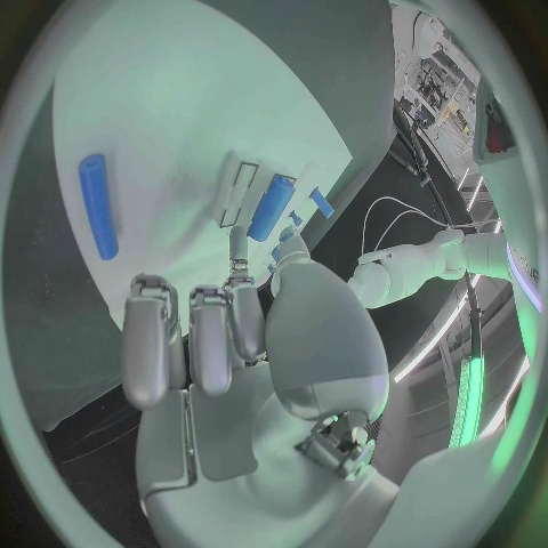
> i need the depth for the blue bar at (272, 207)
Measure in cm. Digits only.
14.1
> nearer the camera? the surface at (252, 251) or the surface at (290, 120)
surface at (290, 120)
> Say the depth of the surface at (367, 130). Measure in cm. Digits only.
21.1
> What's the depth of the surface at (387, 162) in this frame, in cm? Digits only.
48.9
> The surface at (274, 212) farther than the surface at (247, 167) by, in cm? Digits only.
4.0
> I'd like to know the distance between the surface at (367, 130) and the blue bar at (272, 207). Measure in cm. Digits only.
26.1
> Could you estimate how far the surface at (290, 192) is from the camera, in cm? Digits only.
13.7
> what is distance between the surface at (252, 251) and the surface at (290, 192)
Measure in cm. Digits only.
12.5
